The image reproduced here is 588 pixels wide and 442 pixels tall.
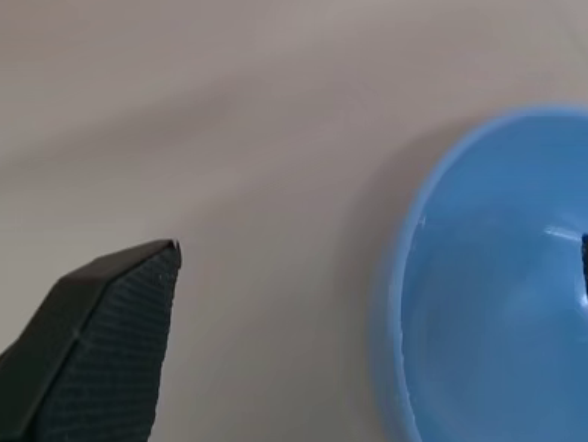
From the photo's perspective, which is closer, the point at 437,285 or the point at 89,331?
the point at 89,331

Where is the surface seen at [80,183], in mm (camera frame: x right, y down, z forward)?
(-62, -11, 177)

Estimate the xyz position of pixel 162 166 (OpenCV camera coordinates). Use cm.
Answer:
(-4.1, -1.7, 18.6)

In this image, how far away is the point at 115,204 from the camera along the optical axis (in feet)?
0.586

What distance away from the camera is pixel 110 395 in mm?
75

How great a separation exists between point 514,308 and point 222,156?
4.38 inches

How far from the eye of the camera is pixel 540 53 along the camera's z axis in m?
0.257

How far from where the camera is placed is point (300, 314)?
0.185m

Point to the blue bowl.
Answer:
(561, 308)

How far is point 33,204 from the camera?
0.172m

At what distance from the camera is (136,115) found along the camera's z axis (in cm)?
18.7

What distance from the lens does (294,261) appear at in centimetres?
19.1

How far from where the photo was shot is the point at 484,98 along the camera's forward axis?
23.8 centimetres

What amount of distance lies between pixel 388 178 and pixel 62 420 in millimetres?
162

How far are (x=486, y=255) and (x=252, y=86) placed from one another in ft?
0.325

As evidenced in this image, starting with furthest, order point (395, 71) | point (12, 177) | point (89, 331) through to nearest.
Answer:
1. point (395, 71)
2. point (12, 177)
3. point (89, 331)

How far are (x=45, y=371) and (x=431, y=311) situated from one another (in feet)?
0.480

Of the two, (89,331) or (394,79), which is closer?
(89,331)
